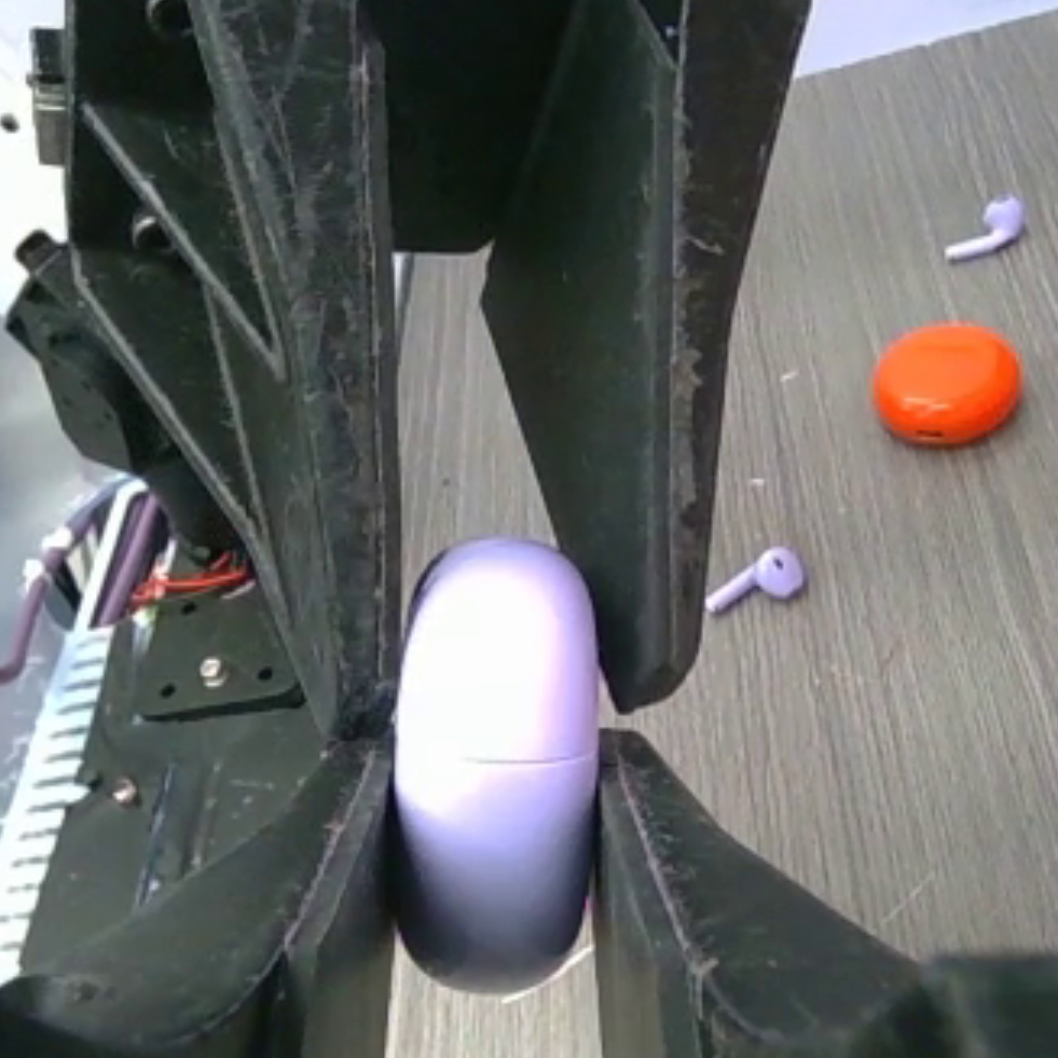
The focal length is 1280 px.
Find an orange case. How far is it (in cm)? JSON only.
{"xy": [946, 380], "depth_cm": 43.2}
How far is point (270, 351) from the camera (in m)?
0.136
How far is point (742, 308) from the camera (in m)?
0.521
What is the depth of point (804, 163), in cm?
57.4
